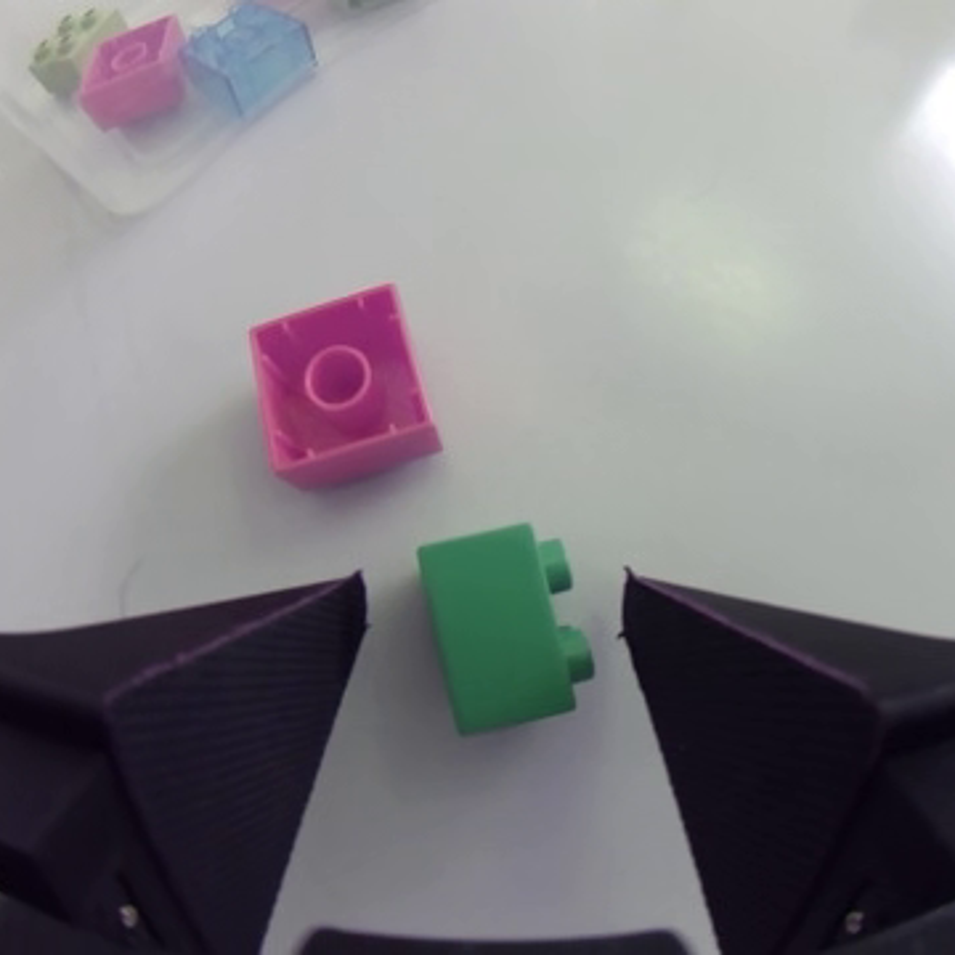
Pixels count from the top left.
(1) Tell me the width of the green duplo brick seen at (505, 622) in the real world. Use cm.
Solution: 2.0
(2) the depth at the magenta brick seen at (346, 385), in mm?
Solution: 119
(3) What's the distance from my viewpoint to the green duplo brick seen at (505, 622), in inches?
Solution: 3.6
